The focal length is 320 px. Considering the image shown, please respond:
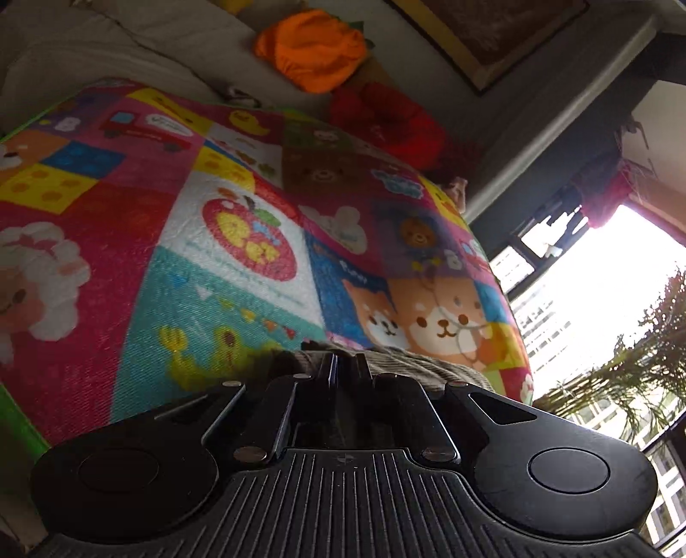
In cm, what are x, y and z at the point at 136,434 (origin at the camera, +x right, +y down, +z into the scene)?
(-5.1, 3.7, 6.1)

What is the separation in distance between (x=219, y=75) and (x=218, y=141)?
55.7cm

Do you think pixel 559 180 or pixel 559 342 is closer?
pixel 559 180

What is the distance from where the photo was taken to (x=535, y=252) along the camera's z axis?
265.0cm

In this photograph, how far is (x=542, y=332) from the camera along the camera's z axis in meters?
2.33

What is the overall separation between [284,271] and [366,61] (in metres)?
1.17

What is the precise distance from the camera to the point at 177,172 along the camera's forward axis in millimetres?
334

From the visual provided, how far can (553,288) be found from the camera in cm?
241.2

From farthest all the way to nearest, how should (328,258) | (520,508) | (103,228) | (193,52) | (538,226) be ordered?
(538,226) > (193,52) > (328,258) > (103,228) > (520,508)

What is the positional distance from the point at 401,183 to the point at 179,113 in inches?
21.14

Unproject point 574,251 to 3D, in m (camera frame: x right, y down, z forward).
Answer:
(2.057, -0.303, 2.326)

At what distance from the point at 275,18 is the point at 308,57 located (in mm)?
320

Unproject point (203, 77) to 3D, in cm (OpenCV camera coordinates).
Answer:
(-49.0, -72.2, 87.2)

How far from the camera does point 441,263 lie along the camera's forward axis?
2.027 feet

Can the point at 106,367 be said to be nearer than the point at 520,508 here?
No

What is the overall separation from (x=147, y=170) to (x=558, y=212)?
110.30 inches

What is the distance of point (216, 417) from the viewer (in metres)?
0.07

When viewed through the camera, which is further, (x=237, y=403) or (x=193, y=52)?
(x=193, y=52)

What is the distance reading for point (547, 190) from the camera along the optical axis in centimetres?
113.7

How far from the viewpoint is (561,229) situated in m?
2.31

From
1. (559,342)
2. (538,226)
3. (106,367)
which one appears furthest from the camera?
(538,226)

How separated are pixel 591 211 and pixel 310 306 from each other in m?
2.38

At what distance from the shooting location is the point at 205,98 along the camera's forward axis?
0.75 metres
